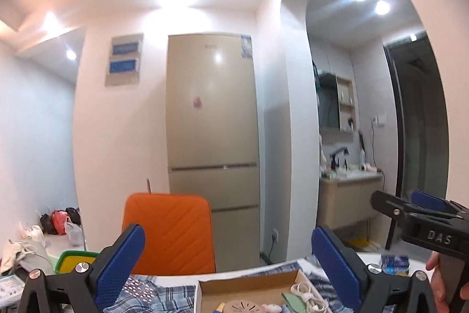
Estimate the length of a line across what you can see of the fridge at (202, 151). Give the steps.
Real size ≈ 52.1 cm
Endpoints: (167, 153), (258, 150)
Apparent size = √((258 − 167)² + (153 − 150)²) = 91 px
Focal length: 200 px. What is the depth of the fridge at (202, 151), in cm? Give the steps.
Distance from the camera = focal length × real size / apparent size = 200 × 52.1 / 91 = 114.5 cm
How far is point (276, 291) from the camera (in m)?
0.386
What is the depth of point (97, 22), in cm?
126.0
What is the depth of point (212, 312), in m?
0.328
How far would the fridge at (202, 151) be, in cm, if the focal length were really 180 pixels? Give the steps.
Distance from the camera = focal length × real size / apparent size = 180 × 52.1 / 91 = 103.1 cm
